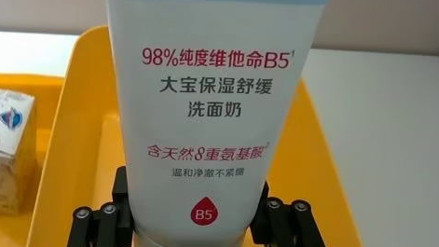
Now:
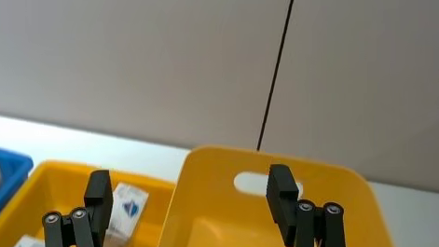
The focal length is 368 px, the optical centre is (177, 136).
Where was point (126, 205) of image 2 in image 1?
[4, 115]
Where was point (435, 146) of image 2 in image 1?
[353, 0]
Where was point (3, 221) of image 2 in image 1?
out of view
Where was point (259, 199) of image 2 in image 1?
hidden
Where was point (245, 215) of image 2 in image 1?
hidden
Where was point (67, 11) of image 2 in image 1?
out of view
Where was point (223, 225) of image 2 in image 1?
hidden
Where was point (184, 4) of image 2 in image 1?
out of view
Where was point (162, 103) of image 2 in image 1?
out of view
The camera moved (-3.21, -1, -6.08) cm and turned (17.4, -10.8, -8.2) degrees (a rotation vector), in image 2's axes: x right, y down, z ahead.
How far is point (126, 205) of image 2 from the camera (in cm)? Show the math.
Match in image 1: (4, 115)
Lens distortion: small
With the camera's turn undone = (4, 115) rotated by (-17.4, 10.8, 8.2) degrees = (77, 207)
Parallax in x = 77 − 126 = -49 px
Pixels from centre = 77 − 177 = -100 px
Depth = (focal length × move right − pixels from centre × move ahead) / parallax = (368 × (-3.21) − (-100) × (-6.08)) / (-49) = (-1181.28 − 608) / (-49) = -1789.28 / (-49) = 36.5 cm
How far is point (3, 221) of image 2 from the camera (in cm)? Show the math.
Match in image 1: out of view, so can't triangulate
Depth by eye ≈ 37.8 cm
